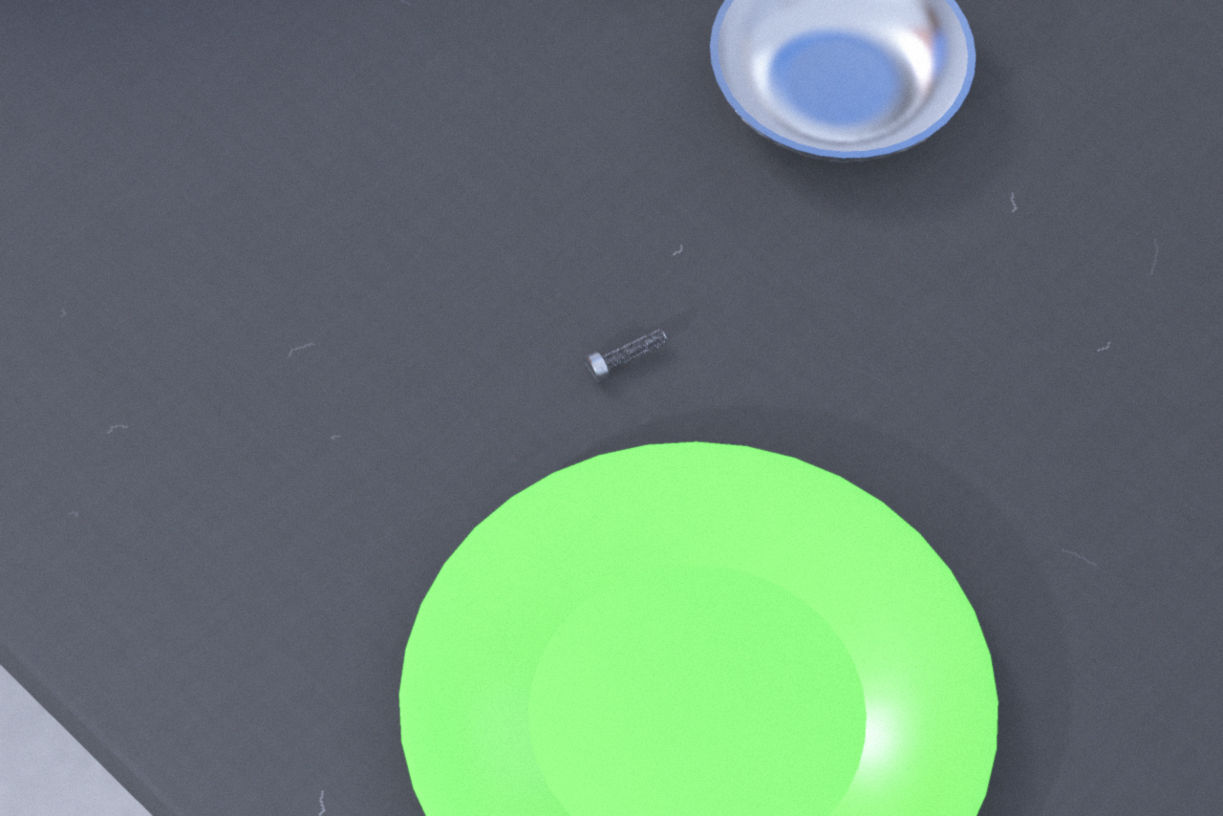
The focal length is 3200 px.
Q1. Find the depth of the bowl at column 844, row 72. Answer in m.
A1. Approximately 1.231 m.

Q2. How far is the spot at pixel column 618, row 801 from where the picture was taken in m?
A2. Depth: 1.069 m.

Q3. How far does the camera sit from the spot at pixel column 279, row 429 in m?
A3. About 1.148 m.

Q4. Estimate how far from the lens the bolt at column 621, row 355 is. Answer in m.
A4. 1.157 m from the camera.

Q5. Find the depth of the spot at pixel column 546, row 626. Answer in m.
A5. 1.101 m from the camera.

